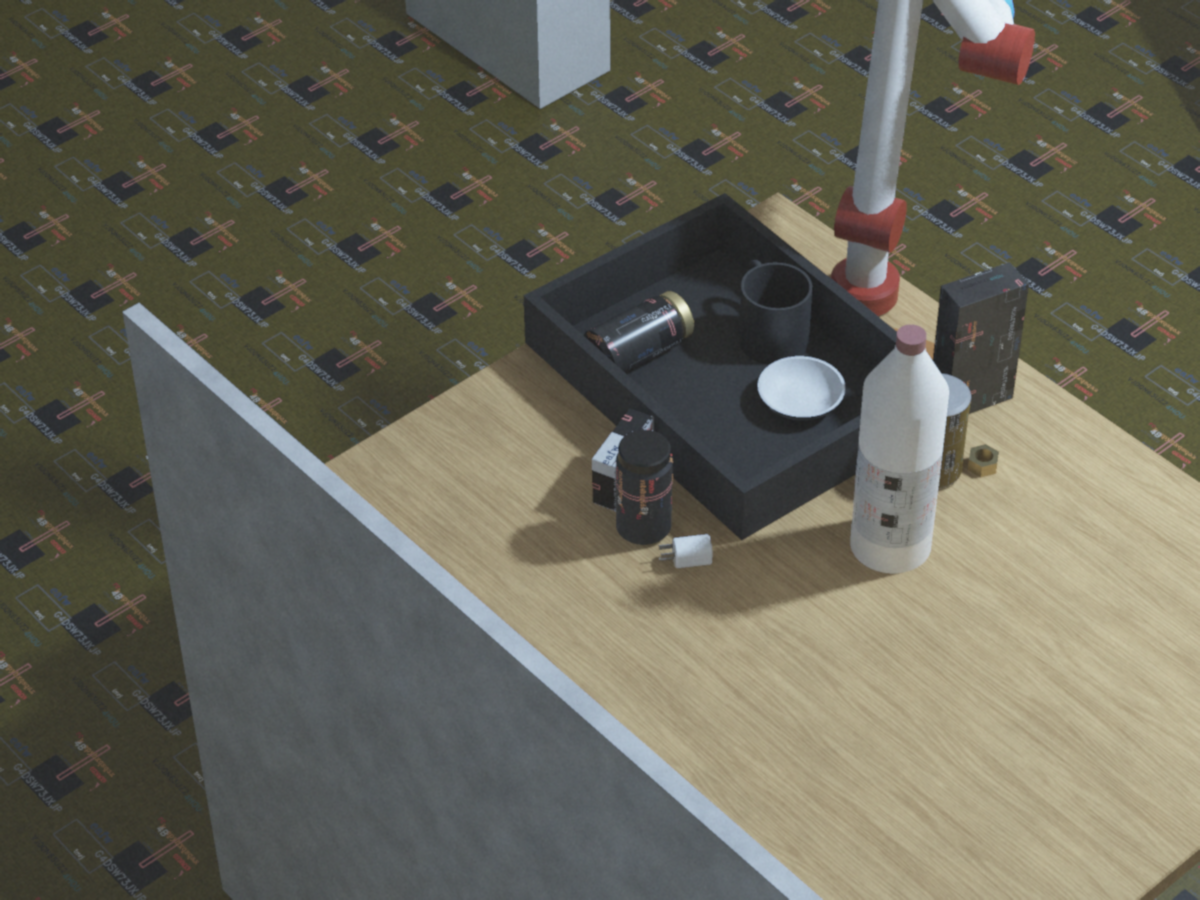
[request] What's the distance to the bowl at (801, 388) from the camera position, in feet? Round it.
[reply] Somewhere near 10 feet.
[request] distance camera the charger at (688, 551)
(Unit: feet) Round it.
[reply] Roughly 10 feet.
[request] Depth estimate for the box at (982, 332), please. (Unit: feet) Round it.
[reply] Roughly 10 feet.
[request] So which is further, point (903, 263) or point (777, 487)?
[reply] It's point (903, 263).
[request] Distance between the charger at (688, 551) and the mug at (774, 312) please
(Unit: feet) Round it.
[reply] That's roughly 1 foot.
